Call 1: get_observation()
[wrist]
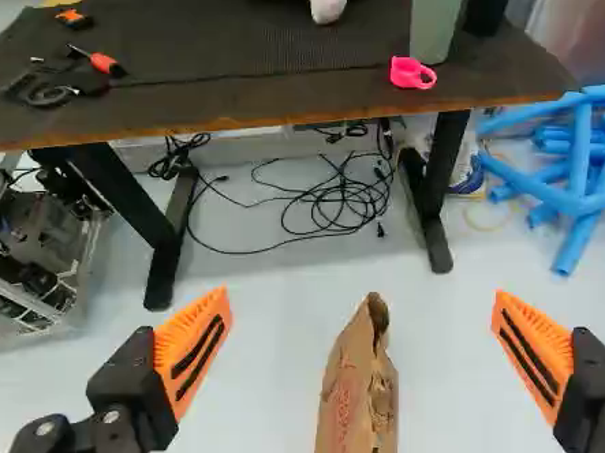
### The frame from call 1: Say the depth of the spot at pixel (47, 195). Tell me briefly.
102.1cm from the camera.

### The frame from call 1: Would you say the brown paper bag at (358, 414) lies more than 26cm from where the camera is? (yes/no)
Yes

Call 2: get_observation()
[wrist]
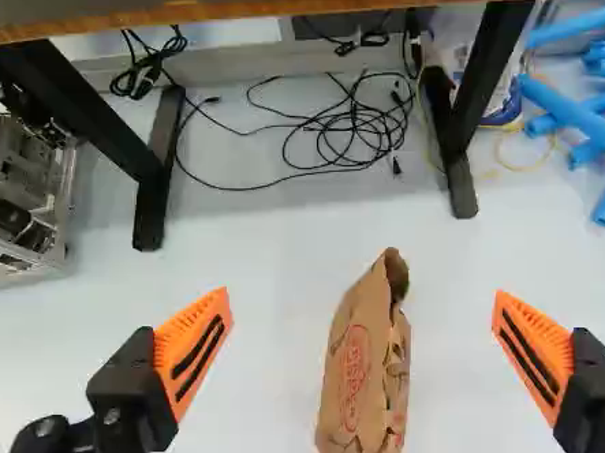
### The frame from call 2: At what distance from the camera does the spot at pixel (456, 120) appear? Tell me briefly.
About 81.8cm.

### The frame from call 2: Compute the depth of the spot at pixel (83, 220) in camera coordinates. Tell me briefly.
107.3cm.

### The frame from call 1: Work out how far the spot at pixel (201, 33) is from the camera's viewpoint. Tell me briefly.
Approximately 70.9cm.

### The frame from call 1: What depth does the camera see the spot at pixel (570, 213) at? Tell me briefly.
The depth is 91.8cm.

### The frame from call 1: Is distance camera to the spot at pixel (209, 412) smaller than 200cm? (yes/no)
Yes

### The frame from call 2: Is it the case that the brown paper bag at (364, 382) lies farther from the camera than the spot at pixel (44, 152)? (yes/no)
No

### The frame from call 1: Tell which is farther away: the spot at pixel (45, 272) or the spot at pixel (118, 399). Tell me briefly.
The spot at pixel (45, 272), by depth.

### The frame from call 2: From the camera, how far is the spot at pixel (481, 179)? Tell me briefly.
The camera is 91.7cm from the spot at pixel (481, 179).

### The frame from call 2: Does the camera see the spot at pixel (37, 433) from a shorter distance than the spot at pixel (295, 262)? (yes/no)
Yes

